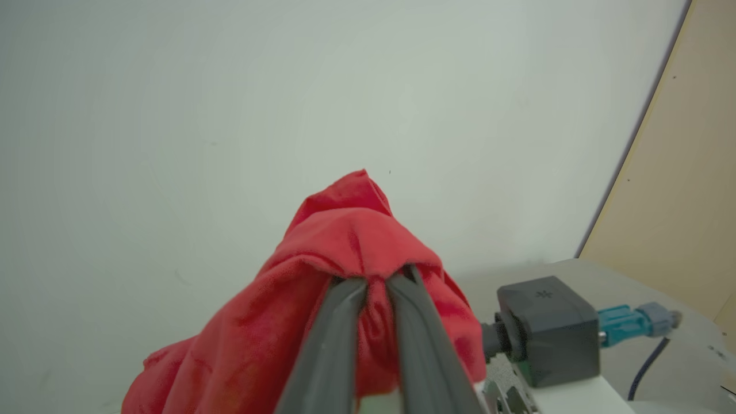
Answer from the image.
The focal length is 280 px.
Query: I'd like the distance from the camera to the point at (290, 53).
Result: 46.1 cm.
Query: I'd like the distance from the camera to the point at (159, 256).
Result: 46.1 cm.
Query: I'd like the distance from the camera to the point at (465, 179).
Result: 79.4 cm.
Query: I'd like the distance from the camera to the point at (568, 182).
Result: 110.3 cm.
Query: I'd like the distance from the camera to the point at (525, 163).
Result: 91.0 cm.
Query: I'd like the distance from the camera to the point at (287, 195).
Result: 54.4 cm.
